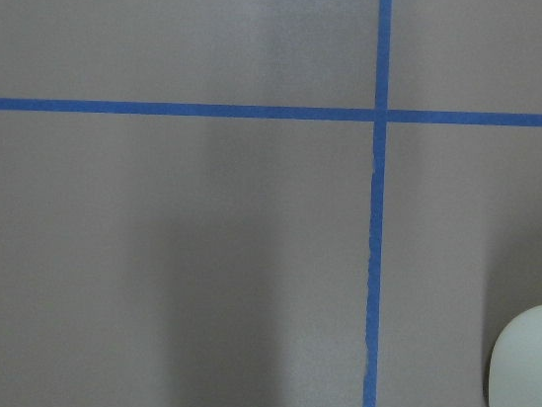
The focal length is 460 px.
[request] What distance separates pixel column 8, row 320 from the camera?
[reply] around 0.387 m
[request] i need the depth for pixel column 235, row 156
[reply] around 0.375 m
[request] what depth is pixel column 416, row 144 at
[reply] around 0.364 m
